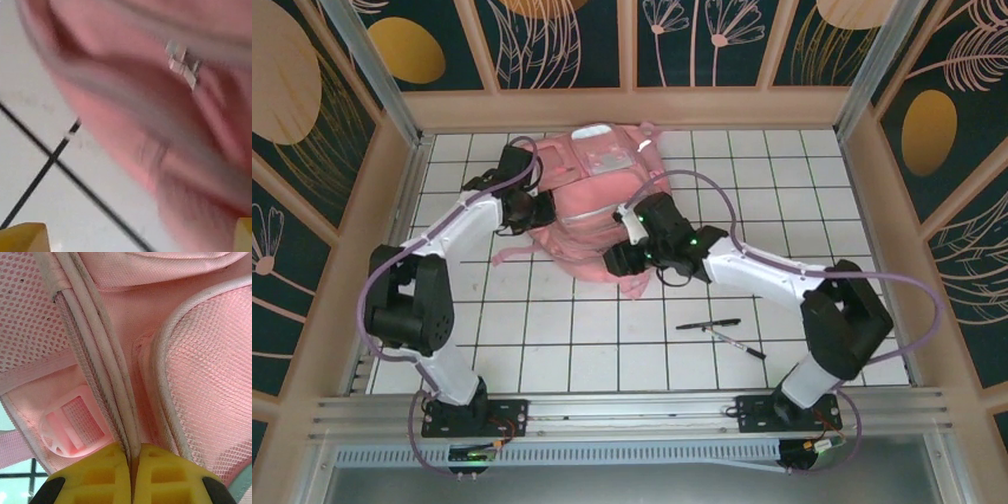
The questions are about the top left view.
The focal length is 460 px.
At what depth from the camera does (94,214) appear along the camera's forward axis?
235 mm

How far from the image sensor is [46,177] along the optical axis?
25.0 centimetres

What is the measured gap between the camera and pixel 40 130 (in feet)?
0.836

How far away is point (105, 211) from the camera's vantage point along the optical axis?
0.233 m

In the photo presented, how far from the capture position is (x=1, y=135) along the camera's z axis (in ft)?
0.871

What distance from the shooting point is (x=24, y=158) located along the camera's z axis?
0.843ft

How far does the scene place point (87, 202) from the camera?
0.238m
